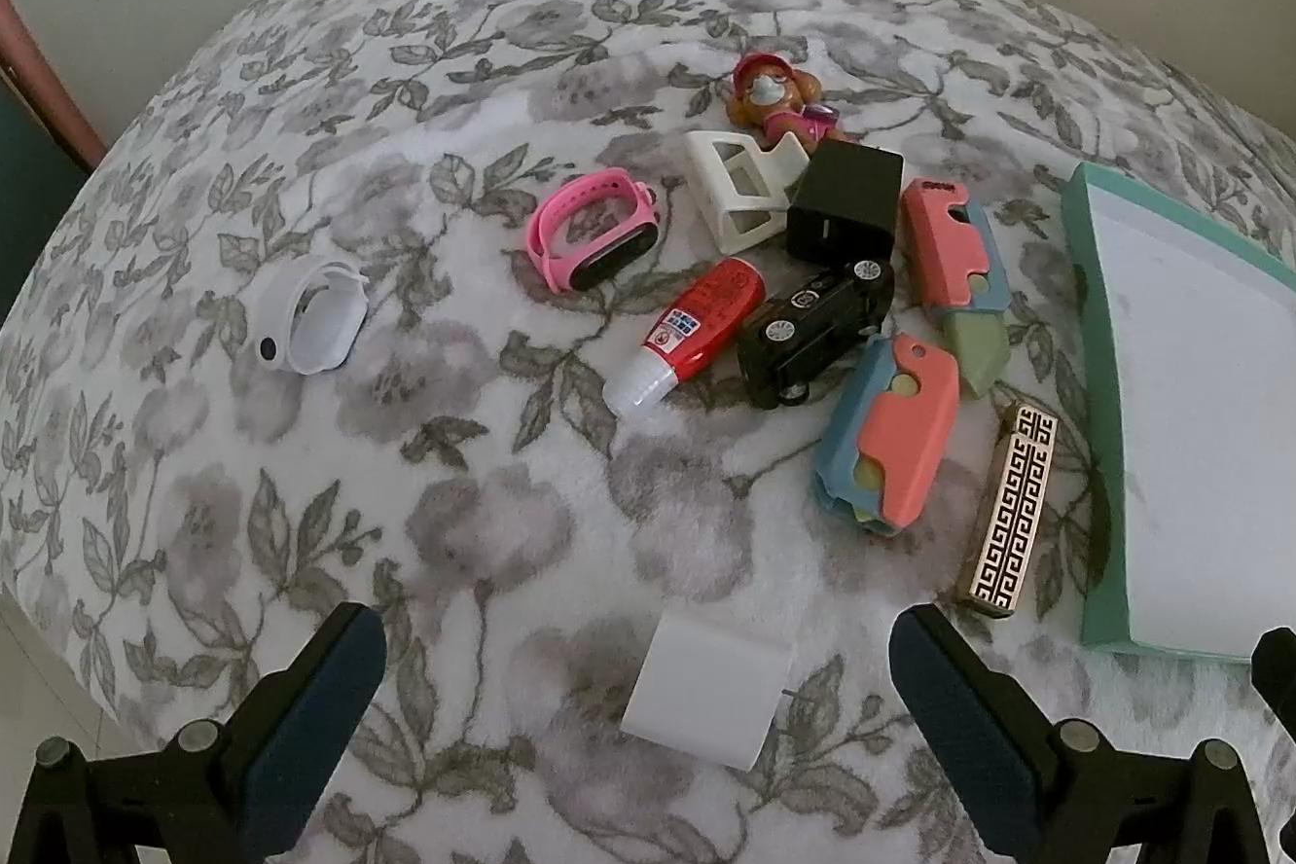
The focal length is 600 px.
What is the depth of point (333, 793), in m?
0.179
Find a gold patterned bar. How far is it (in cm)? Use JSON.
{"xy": [990, 584], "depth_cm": 17.1}
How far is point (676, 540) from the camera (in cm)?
20.5
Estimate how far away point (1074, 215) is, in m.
0.220
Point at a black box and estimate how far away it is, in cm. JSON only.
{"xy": [849, 189], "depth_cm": 20.7}
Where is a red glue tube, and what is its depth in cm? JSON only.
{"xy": [709, 311], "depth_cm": 21.4}
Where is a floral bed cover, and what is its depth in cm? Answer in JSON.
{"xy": [174, 505], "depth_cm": 23.3}
